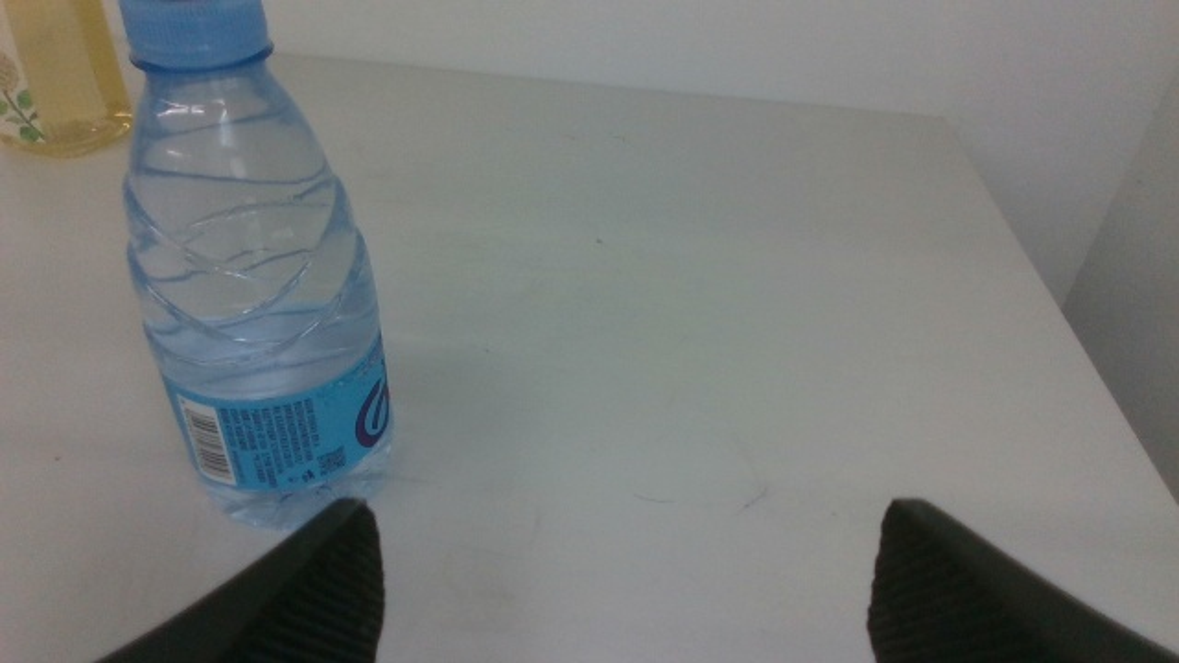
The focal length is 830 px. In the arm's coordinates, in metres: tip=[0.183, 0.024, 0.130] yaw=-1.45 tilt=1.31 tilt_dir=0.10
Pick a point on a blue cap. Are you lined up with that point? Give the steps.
Blue cap: pixel (196, 34)
Going straight down, the gripper lands: below the picture
Gap right in the picture ≈ -0.096 m
Gap up in the picture ≈ 0.110 m
Picture right, in the arm's axes = (cos(yaw), sin(yaw)) = (cos(-1.45), sin(-1.45)) = (0.121, -0.993)
Picture up, in the arm's axes = (-sin(yaw), cos(yaw)) = (0.993, 0.121)
Move = gap right * picture right + gap up * picture up = -0.096 * (0.121, -0.993) + 0.110 * (0.993, 0.121) = (0.098, 0.109) m
Target = tip + move = (0.183, 0.024) + (0.098, 0.109) = (0.281, 0.133) m
Length of the move = sqrt(0.098^2 + 0.109^2) = 0.147 m
Lined up (within 0.02 m)? 0.147 >= 0.02, so no
